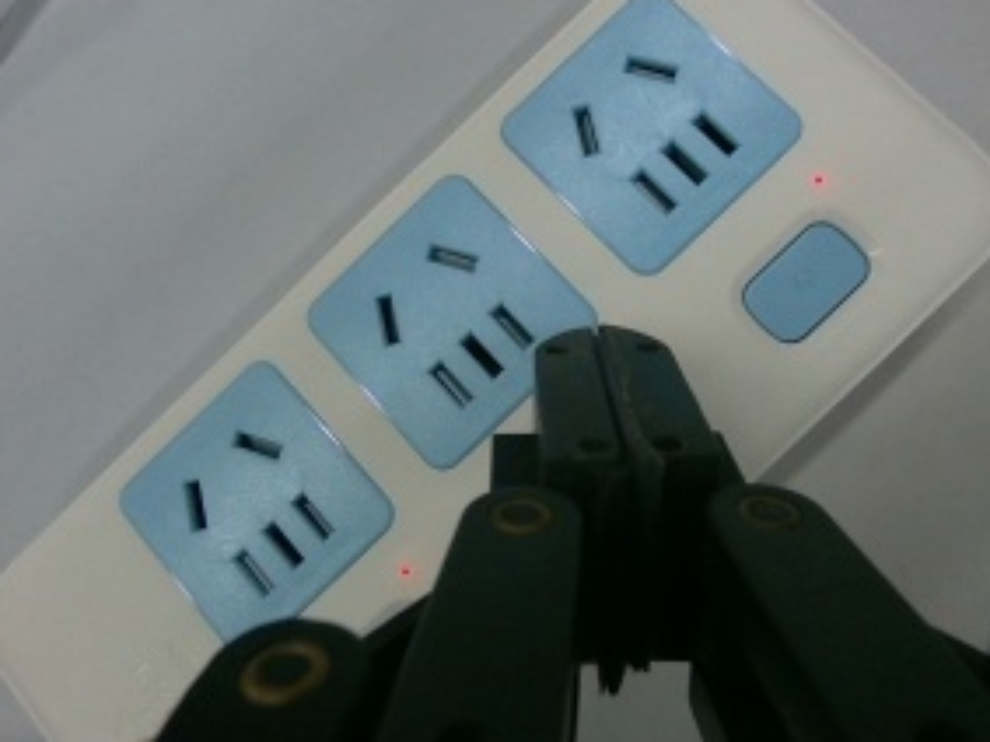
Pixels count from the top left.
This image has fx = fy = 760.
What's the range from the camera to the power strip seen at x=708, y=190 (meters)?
0.115
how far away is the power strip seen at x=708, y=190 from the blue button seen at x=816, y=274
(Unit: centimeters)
2.0
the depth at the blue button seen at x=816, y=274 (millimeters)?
111
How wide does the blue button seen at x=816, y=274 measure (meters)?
0.011
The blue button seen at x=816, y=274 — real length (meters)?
0.018
